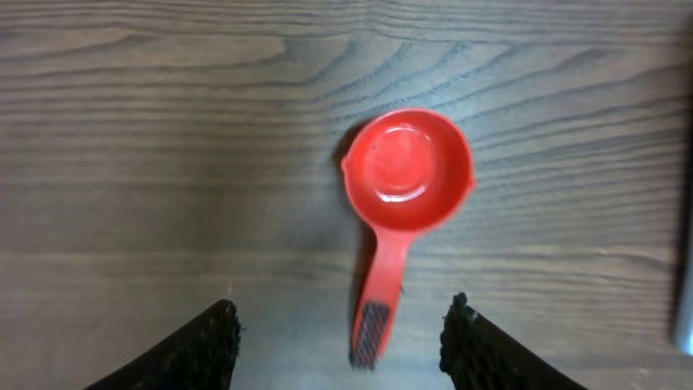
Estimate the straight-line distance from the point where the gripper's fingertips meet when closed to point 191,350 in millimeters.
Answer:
40

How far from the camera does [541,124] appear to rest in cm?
21.0

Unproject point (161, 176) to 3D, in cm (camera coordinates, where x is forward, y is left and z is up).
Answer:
(20.3, 10.8, 1.2)

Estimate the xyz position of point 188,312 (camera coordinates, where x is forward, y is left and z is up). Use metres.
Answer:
(0.214, 0.097, -0.071)

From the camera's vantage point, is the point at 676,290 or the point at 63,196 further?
the point at 676,290

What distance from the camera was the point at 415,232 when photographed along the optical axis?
0.187 meters

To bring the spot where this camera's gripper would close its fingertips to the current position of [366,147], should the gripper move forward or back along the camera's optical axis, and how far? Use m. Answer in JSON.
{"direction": "forward", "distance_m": 0.090}

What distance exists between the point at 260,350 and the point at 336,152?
0.131 m

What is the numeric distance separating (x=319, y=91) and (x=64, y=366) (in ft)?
0.750

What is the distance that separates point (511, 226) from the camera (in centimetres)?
21.6

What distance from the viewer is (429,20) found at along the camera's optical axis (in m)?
0.200

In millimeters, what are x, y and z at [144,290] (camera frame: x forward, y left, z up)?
(211, 123, -57)

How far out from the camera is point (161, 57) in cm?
19.6

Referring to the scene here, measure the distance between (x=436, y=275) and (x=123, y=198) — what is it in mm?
192

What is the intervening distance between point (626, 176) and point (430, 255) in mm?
131

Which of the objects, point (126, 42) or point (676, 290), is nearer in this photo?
point (126, 42)

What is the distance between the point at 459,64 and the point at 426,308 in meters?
0.148

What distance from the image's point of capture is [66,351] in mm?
213

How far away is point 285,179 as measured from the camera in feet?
0.678

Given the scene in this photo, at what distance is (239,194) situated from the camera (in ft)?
0.677

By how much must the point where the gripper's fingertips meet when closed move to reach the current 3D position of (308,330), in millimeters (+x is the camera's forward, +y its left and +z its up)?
(123, 24, -50)

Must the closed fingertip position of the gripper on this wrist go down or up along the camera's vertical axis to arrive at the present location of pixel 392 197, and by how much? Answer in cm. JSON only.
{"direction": "up", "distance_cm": 3.3}

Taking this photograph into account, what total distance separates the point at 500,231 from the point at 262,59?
0.174 m

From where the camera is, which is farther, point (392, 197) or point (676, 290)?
point (676, 290)

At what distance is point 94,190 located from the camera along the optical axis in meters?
0.203
